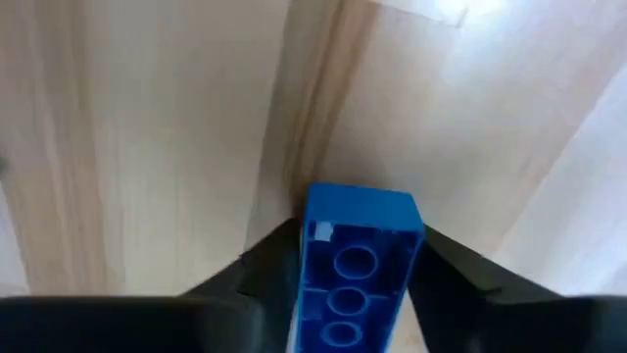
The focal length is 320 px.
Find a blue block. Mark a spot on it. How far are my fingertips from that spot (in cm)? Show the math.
Where the fingertips would meet: at (348, 232), depth: about 10.9 cm
Blue block: at (362, 225), depth: about 8.2 cm
Forward = object depth - fingertip depth = 8.2 - 10.9 = -2.7 cm
Right of the fingertips: about 0.1 cm
Down from the fingertips: about -0.7 cm
Straight-line distance = sqrt(forward^2 + right^2 + down^2) = sqrt((-2.7)^2 + 0.1^2 + (-0.7)^2) = 2.8 cm
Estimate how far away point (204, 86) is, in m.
0.092
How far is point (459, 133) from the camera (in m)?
0.093
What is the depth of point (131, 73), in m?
0.092
